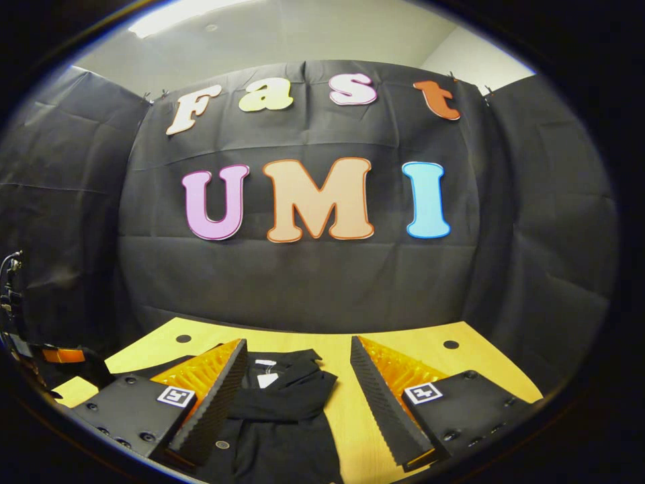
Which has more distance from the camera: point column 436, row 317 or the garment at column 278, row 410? The farther one is point column 436, row 317.
